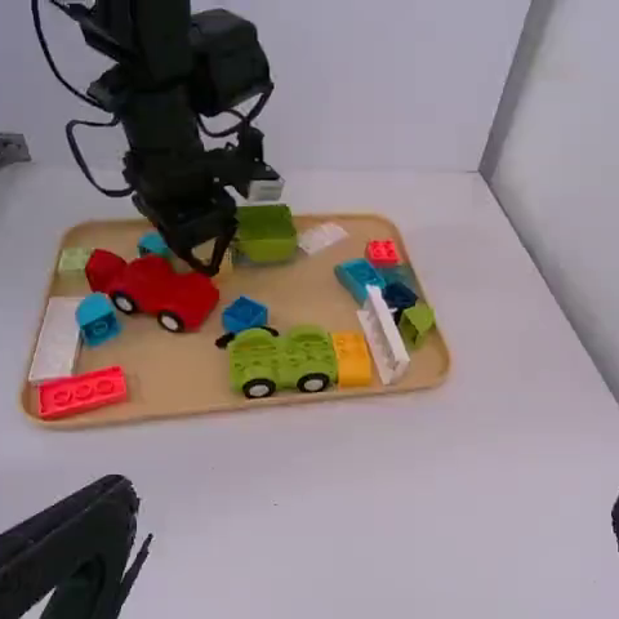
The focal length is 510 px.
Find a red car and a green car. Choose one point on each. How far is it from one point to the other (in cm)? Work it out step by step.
Red car: pixel (146, 286), depth ≈ 47.8 cm
Green car: pixel (298, 360), depth ≈ 45.9 cm
Offset across the image ≈ 16.2 cm
Depth offset = 47.8 - 45.9 = 1.9 cm
Distance = sqrt(offset across the image^2 + depth offset^2) = sqrt(16.2^2 + 1.9^2) = 16.3 cm
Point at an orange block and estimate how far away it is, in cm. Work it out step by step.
Pixel: (350, 342)
Opposite edges: (348, 331), (356, 386)
Size in the image = sqrt((356 - 348)^2 + (386 - 331)^2) = 56 px
Actual size ≈ 5.6 cm
Distance = focal length * actual size / size in the image = 510 * 5.6 / 56 = 51.0 cm
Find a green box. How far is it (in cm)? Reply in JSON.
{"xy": [266, 232], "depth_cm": 55.1}
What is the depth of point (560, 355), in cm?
55.2
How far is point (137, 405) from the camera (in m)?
0.429
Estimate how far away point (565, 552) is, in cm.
40.2
